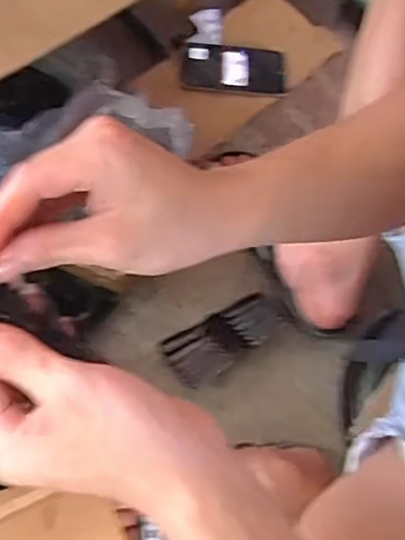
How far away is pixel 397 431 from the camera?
587 mm

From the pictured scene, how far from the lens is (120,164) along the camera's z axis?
1.057 feet

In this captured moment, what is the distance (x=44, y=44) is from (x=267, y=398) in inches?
18.66

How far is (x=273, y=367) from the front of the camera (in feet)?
2.645

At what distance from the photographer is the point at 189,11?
957 mm

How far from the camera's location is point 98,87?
760mm

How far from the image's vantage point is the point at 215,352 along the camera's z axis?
0.785 meters

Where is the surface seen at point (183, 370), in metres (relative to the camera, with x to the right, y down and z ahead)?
(-0.024, 0.106, 0.778)

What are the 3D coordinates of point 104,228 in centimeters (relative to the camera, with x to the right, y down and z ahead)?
(-4.9, -2.1, 33.4)

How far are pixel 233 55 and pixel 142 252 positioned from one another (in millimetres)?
629

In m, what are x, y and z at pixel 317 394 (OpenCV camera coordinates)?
(0.124, 0.133, 0.804)

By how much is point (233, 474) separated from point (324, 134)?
209 mm

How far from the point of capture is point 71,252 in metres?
0.336

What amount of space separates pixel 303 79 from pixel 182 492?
71.7 centimetres

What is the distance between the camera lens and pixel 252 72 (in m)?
0.896

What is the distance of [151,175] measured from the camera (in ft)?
1.085
